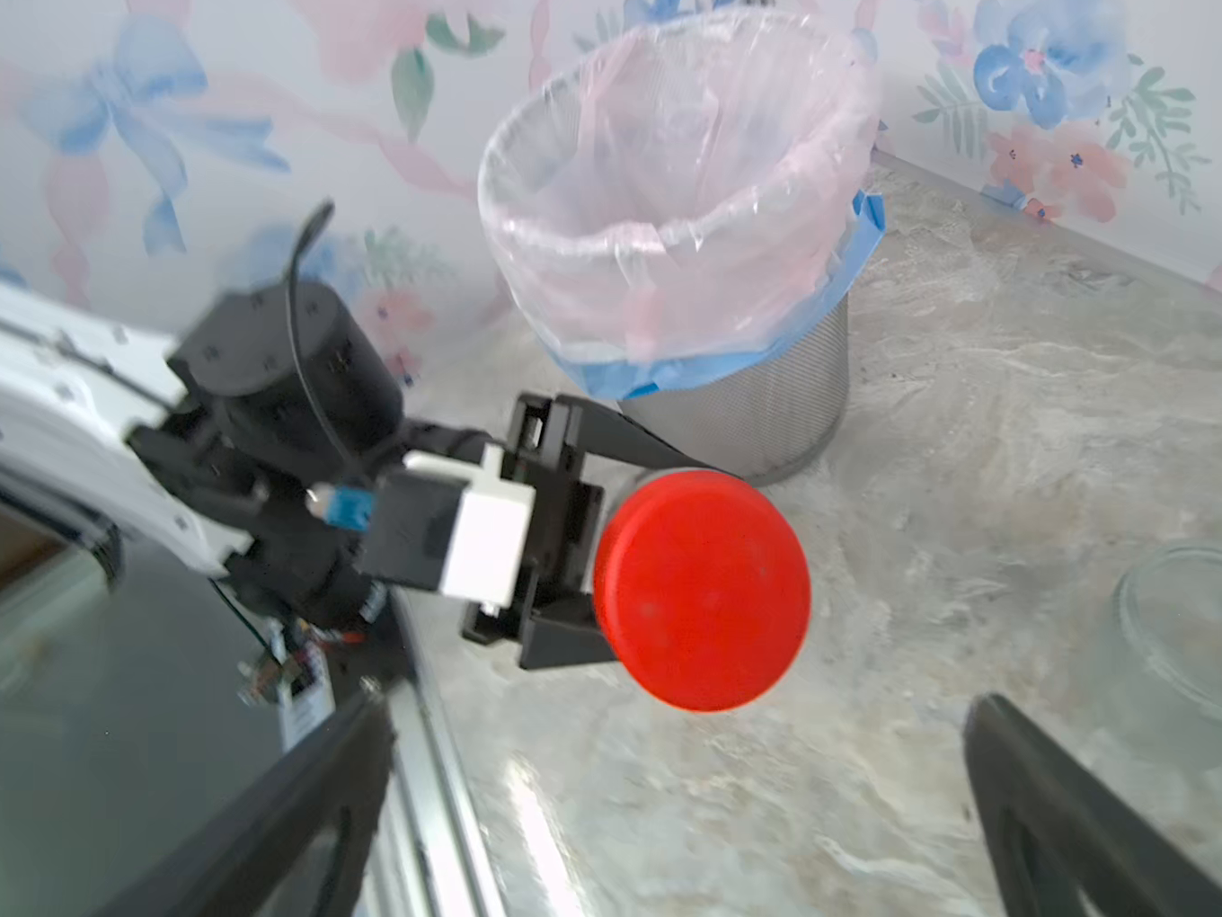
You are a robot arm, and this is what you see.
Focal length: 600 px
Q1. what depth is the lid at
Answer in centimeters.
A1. 17.5 cm

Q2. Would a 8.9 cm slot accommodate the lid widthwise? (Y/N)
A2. Y

